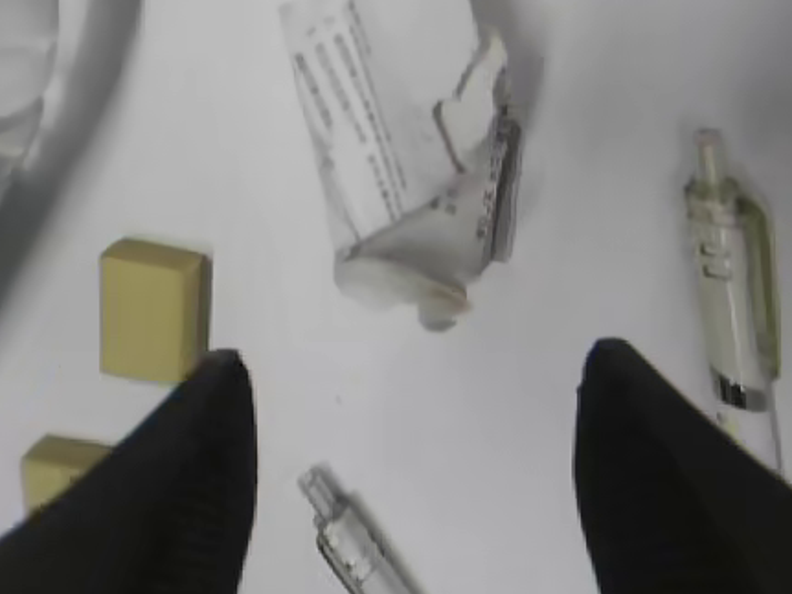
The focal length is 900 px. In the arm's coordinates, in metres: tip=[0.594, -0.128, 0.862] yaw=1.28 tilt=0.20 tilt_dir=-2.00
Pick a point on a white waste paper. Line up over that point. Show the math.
White waste paper: at (399, 78)
Going straight down, the gripper lands at: (485, 198)
Error right in the image ≈ -0.014 m
Error up in the image ≈ 0.032 m
Image right, in the arm's axes = (cos(yaw), sin(yaw)) = (cos(1.28), sin(1.28)) = (0.287, 0.958)
Image up, in the arm's axes = (-sin(yaw), cos(yaw)) = (-0.958, 0.287)
Move = error right * image right + error up * image up = -0.014 * (0.287, 0.958) + 0.032 * (-0.958, 0.287) = (-0.035, -0.004) m
Goal = tip + move = (0.594, -0.128) + (-0.035, -0.004) = (0.559, -0.132) m
Distance to move = sqrt((-0.035)^2 + (-0.004)^2) = 0.035 m
Already lined up (within 0.02 m)? 0.035 >= 0.02, so no
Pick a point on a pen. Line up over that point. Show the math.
Pen: at (346, 543)
Going straight down, the gripper lands at: (485, 198)
Error right in the image ≈ -0.032 m
Error up in the image ≈ -0.095 m
Image right, in the arm's axes = (cos(yaw), sin(yaw)) = (cos(1.28), sin(1.28)) = (0.287, 0.958)
Image up, in the arm's axes = (-sin(yaw), cos(yaw)) = (-0.958, 0.287)
Move = error right * image right + error up * image up = -0.032 * (0.287, 0.958) + (-0.095) * (-0.958, 0.287) = (0.082, -0.058) m
Goal = tip + move = (0.594, -0.128) + (0.082, -0.058) = (0.676, -0.186) m
Distance to move = sqrt(0.082^2 + (-0.058)^2) = 0.100 m
Already lined up (within 0.02 m)? 0.100 >= 0.02, so no
